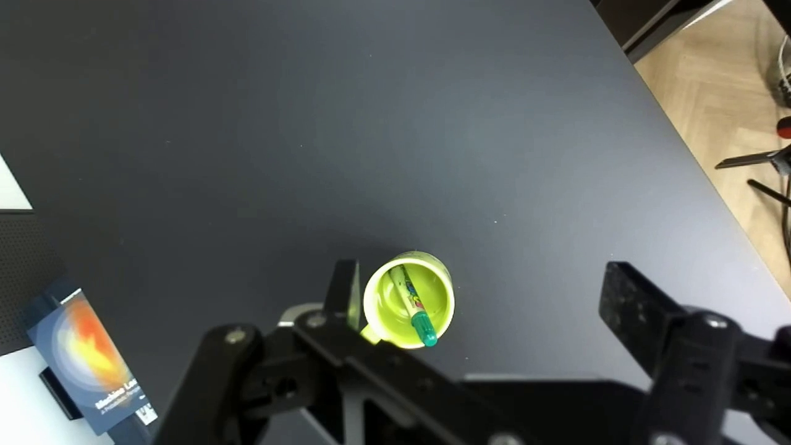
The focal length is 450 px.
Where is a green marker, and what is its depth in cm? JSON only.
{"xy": [413, 303], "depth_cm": 44.9}
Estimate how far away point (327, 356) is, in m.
0.101
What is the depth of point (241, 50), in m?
0.540
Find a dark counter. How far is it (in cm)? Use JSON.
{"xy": [507, 143], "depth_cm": 50.9}
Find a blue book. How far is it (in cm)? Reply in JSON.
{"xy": [91, 365], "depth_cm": 82.3}
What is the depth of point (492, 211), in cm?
51.3
